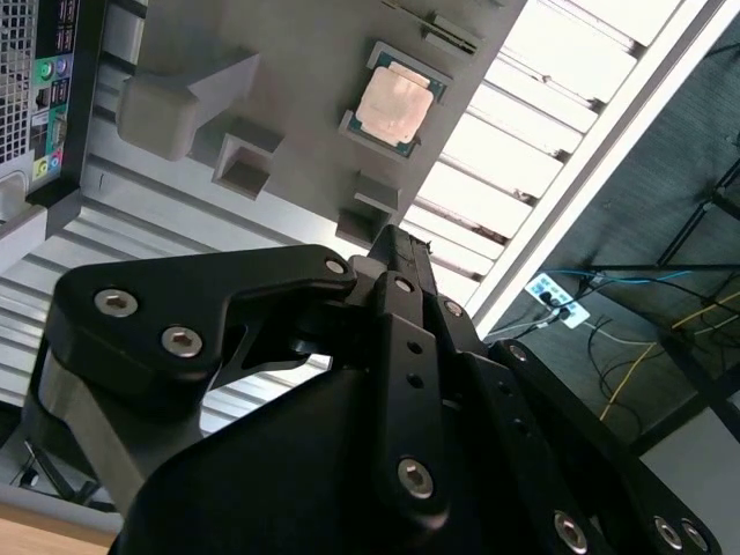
(1) Calculate the distance from the surface at [515, 318] to the cpu located at [393, 101].
[A] 124.7 centimetres
[B] 257.1 centimetres
Solution: A
(2) Camera distance of the surface at [515, 318]?
[A] 220.2 centimetres
[B] 144.0 centimetres
[C] 94.2 centimetres
Solution: B
(3) Are the camera and the surface at [655, 145] separated by more than 73 centimetres?
[A] No
[B] Yes
Solution: B
